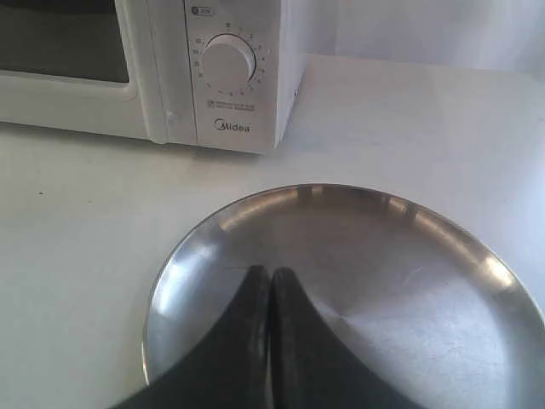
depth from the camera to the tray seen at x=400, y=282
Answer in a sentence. The camera's distance to the tray seen at x=400, y=282 comes out to 12 in.
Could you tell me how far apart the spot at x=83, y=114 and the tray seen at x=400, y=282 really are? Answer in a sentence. The spot at x=83, y=114 and the tray seen at x=400, y=282 are 14 in apart.
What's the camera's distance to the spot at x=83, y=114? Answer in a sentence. In this image, the depth of the spot at x=83, y=114 is roughly 17 in.
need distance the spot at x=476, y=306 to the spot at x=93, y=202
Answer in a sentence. The actual distance between the spot at x=476, y=306 and the spot at x=93, y=202 is close to 13 in.
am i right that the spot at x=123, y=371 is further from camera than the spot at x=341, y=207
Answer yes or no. no
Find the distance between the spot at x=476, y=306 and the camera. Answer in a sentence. The depth at the spot at x=476, y=306 is 11 in.
